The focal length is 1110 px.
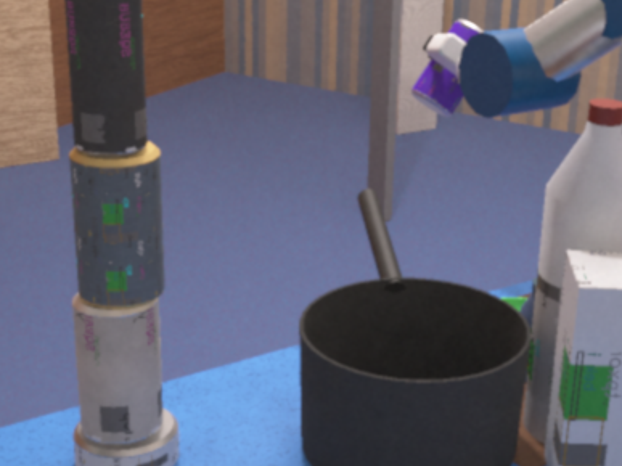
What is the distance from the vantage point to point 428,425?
2.882ft

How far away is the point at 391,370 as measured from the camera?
107.8cm

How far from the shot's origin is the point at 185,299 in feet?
9.543

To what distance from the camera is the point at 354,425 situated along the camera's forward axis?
35.30 inches

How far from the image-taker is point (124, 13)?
2.640 feet

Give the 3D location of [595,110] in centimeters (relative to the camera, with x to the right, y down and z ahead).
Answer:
(23.4, -10.2, 89.6)

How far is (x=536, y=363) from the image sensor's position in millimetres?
979

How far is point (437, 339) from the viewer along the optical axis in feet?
3.480

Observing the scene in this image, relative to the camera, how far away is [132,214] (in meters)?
0.855

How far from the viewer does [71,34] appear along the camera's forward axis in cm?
81.4

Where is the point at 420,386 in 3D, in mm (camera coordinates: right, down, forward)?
(85, 120, 864)
